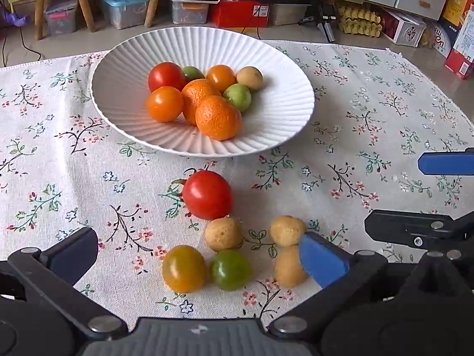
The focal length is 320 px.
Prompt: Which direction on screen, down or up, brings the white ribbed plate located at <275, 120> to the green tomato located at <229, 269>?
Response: Down.

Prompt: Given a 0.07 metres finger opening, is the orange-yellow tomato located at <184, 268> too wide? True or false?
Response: False.

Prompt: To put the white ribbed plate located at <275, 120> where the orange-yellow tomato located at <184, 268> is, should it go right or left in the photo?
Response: Left.

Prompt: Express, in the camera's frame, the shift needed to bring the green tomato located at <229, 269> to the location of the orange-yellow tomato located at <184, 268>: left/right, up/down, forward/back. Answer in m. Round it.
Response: Left by 0.03 metres, up by 0.00 metres and back by 0.00 metres.

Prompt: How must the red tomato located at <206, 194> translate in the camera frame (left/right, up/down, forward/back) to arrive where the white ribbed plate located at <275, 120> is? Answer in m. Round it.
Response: Right by 0.06 metres, up by 0.06 metres and forward by 0.06 metres.

